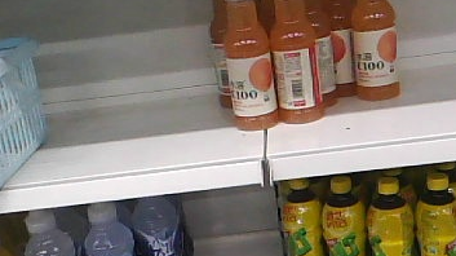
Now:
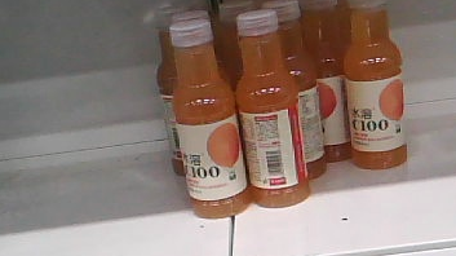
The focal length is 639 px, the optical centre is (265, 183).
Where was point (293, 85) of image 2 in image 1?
[313, 32]
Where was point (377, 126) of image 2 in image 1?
[376, 66]
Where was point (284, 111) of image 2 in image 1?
[305, 50]
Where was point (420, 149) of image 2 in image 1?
[410, 88]
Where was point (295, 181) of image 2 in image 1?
[312, 104]
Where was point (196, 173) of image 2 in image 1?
[240, 96]
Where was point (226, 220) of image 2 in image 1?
[261, 132]
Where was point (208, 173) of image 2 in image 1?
[249, 95]
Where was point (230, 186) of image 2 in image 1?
[265, 106]
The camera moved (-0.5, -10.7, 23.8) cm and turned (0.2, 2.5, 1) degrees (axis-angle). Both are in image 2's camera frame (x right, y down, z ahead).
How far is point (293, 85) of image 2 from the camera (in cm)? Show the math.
In image 1: (313, 32)
Lens distortion: small
Without the rotation = (313, 32) rotated by (-0.2, -2.5, -1) degrees = (282, 34)
Disparity in y = 34 − 85 = -51 px
Pixels from centre = 34 − 183 = -149 px
Depth = (focal length × move down − pixels from centre × move ahead) ÷ disparity = (639 × (-10.7) − (-149) × 23.8) ÷ (-51) = (-6837.3 − (-3546.2)) ÷ (-51) = -3291.1 ÷ (-51) = 64.5 cm
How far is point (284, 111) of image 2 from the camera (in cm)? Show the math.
In image 1: (305, 50)
Lens distortion: small
Without the rotation = (305, 50) rotated by (-0.2, -2.5, -1) degrees = (275, 52)
Disparity in y = 52 − 111 = -59 px
Pixels from centre = 52 − 183 = -131 px
Depth = (focal length × move down − pixels from centre × move ahead) ÷ disparity = (639 × (-10.7) − (-131) × 23.8) ÷ (-59) = (-6837.3 − (-3117.8)) ÷ (-59) = -3719.5 ÷ (-59) = 63.0 cm
